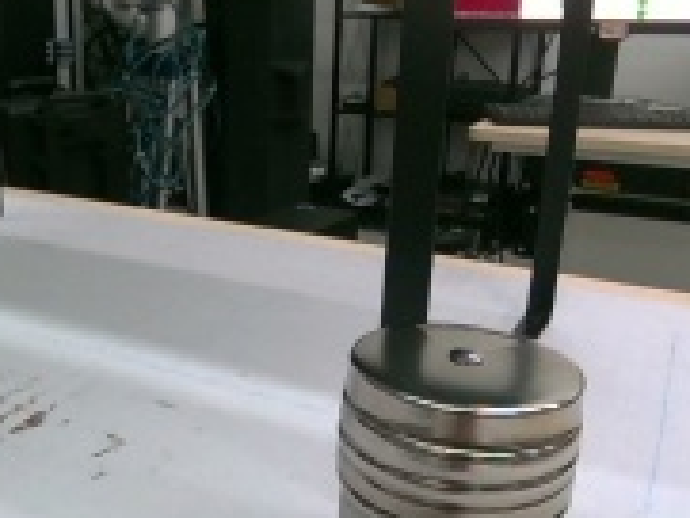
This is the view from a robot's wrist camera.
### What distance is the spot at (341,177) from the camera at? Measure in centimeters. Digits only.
351.8

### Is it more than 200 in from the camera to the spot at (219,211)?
No

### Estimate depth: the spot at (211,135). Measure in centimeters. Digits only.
265.9

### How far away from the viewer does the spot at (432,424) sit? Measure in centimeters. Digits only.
13.1

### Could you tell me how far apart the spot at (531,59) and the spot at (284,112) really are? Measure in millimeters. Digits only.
1118

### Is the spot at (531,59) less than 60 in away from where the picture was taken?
No

